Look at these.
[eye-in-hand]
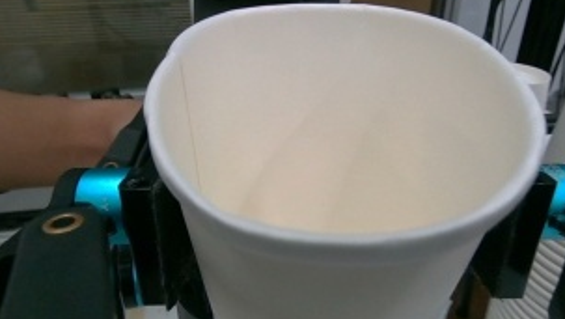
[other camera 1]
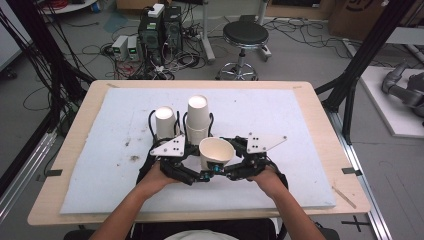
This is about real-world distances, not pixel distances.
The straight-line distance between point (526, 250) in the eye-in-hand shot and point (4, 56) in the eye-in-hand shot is 228 centimeters.
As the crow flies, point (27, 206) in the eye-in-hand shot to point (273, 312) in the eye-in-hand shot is 160 centimeters.
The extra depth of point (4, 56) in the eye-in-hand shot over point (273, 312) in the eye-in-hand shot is 181 centimeters.
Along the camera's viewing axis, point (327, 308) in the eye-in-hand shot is 6 centimeters out.
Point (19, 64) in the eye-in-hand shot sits 190 centimeters from the camera.
